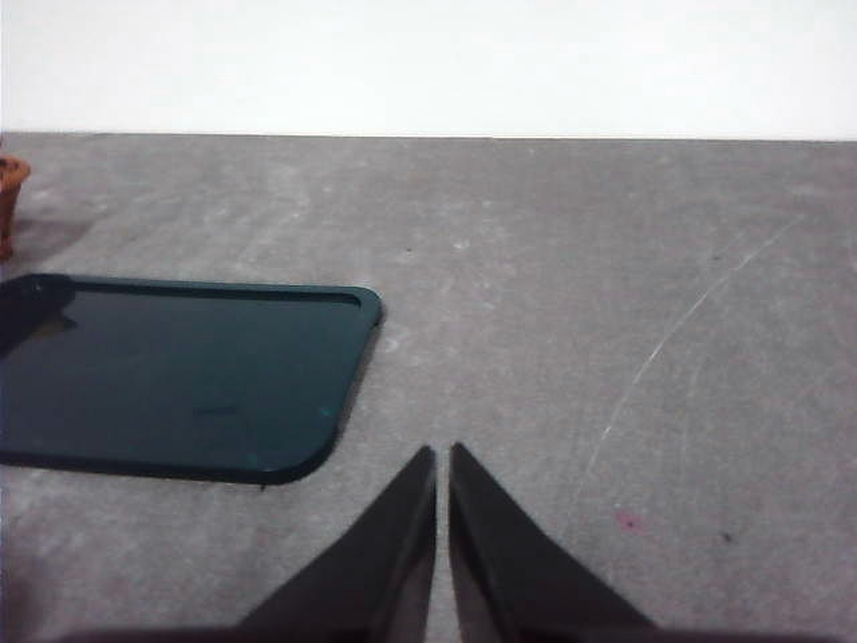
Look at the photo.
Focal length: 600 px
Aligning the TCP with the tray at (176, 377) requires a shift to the left.
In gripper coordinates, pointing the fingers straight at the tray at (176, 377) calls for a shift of 14.5 centimetres to the left and 7.7 centimetres down.
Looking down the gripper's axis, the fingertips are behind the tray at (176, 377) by 19.5 centimetres.
